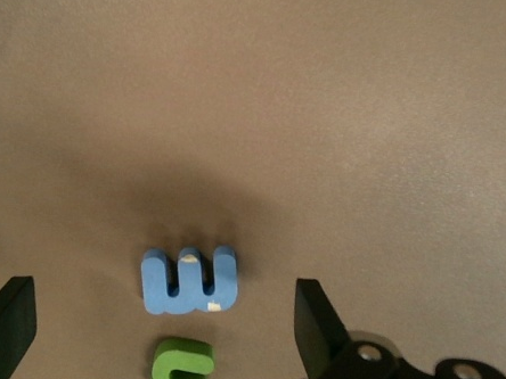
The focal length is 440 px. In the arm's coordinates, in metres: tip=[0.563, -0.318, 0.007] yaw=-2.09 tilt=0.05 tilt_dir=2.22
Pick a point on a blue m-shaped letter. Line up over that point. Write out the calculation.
Blue m-shaped letter: pixel (190, 294)
Spot straight below the gripper: (166, 294)
Error right in the picture ≈ 0.009 m
Error up in the picture ≈ 0.000 m
Picture right, in the arm's axes = (cos(yaw), sin(yaw)) = (cos(-2.09), sin(-2.09)) = (-0.496, -0.868)
Picture up, in the arm's axes = (-sin(yaw), cos(yaw)) = (0.868, -0.496)
Move = error right × picture right + error up × picture up = 0.009 × (-0.496, -0.868) + 0.000 × (0.868, -0.496) = (-0.004, -0.008) m
Goal = tip + move = (0.563, -0.318) + (-0.004, -0.008) = (0.559, -0.326) m
Distance to move = √((-0.004)² + (-0.008)²) = 0.009 m
Already lined up (within 0.02 m)? 0.009 < 0.02, so yes
